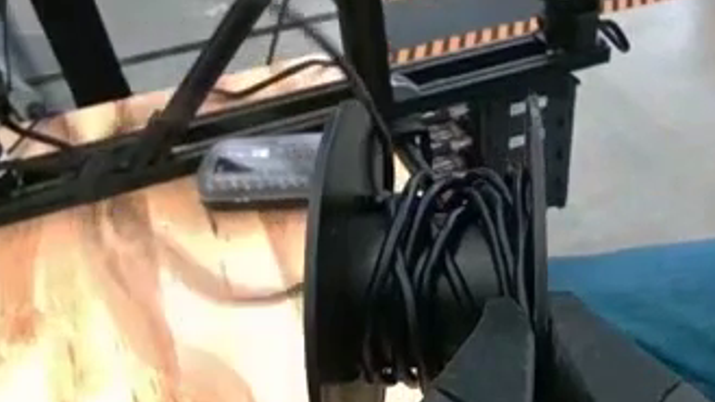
The range from the camera to the spot at pixel <492, 201> is twelve centimetres.
From the lens, the spot at pixel <481, 279> is about twelve centimetres away.
The camera sees the spot at pixel <131, 214> at a depth of sixty-seven centimetres.
